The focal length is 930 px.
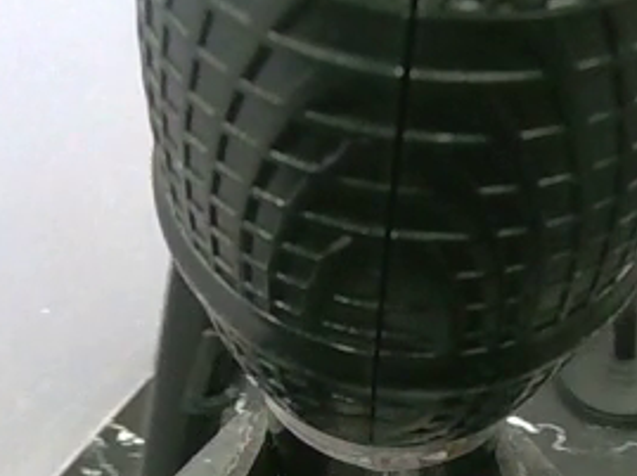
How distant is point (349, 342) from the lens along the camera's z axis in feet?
0.278

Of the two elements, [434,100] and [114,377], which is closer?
[434,100]

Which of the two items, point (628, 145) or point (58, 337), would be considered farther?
point (58, 337)

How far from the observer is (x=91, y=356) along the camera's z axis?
29.55 inches

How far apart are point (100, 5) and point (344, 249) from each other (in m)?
0.628

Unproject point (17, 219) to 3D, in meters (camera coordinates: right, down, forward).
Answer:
(-0.207, -0.012, 0.662)

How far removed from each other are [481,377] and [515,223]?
0.069 feet

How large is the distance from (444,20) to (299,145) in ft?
0.050

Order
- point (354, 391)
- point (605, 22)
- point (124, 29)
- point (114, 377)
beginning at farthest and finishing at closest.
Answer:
point (114, 377) → point (124, 29) → point (354, 391) → point (605, 22)

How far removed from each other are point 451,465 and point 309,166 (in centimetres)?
6.2

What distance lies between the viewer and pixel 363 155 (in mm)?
69

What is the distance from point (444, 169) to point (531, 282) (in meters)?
0.015

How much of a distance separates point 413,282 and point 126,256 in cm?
69.3

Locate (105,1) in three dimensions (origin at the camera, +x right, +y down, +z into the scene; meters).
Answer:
(-0.145, -0.161, 0.669)

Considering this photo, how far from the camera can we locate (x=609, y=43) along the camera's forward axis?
64mm

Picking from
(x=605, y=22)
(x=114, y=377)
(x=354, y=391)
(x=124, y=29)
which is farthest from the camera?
(x=114, y=377)

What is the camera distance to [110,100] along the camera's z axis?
0.697m

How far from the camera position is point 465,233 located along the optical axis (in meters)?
0.073

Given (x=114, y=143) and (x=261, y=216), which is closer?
(x=261, y=216)

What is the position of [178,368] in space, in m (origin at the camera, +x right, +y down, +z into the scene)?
(-0.059, 0.056, 0.398)

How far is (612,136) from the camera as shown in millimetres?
69

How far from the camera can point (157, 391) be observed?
16.24 inches

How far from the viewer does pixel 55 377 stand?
0.728 meters
